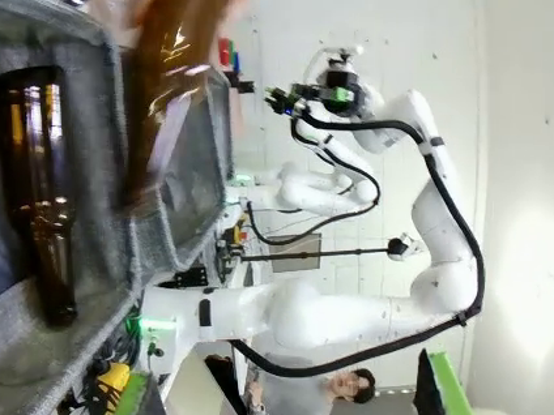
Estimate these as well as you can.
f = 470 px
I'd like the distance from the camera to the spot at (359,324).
Approx. 90.3 cm
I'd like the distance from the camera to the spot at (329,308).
Approx. 91.5 cm
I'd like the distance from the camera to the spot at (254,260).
Approx. 256.3 cm
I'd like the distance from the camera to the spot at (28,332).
Approx. 31.2 cm
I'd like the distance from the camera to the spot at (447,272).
Approx. 89.3 cm
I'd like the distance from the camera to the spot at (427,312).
Approx. 90.8 cm
